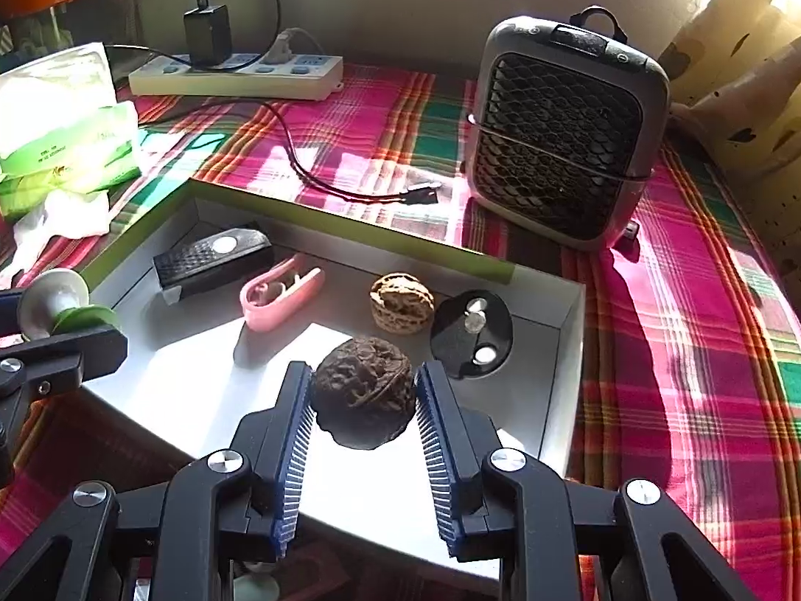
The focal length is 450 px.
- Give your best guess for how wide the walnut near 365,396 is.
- 1.0 inches
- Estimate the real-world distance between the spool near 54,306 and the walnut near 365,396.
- 4.7 inches
